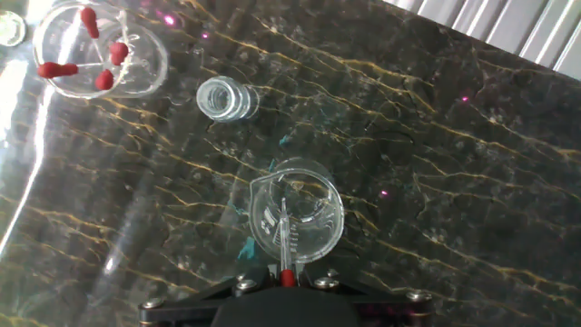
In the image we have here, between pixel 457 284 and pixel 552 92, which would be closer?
pixel 552 92

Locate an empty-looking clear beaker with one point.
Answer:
(298, 218)

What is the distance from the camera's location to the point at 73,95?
36.9 cm

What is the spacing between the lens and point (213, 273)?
1.600ft

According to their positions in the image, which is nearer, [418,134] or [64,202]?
[418,134]

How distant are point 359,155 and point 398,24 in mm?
146

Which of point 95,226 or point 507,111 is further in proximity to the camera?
point 95,226

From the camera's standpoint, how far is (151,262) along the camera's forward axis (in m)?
0.49

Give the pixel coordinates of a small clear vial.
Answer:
[227, 98]

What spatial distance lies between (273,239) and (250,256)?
0.10m

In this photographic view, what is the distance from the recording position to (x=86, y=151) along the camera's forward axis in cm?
47.7

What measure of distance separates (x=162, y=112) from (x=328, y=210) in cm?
21.9

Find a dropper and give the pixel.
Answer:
(283, 233)

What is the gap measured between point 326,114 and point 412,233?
0.551ft

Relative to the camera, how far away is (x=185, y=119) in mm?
466

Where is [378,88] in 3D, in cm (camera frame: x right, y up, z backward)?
(9.3, 7.8, -45.1)

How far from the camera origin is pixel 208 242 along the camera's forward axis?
1.586 ft

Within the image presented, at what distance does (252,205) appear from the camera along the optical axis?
0.37 meters

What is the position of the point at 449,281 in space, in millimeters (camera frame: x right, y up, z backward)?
(180, -140, -474)

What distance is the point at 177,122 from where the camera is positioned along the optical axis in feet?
1.53
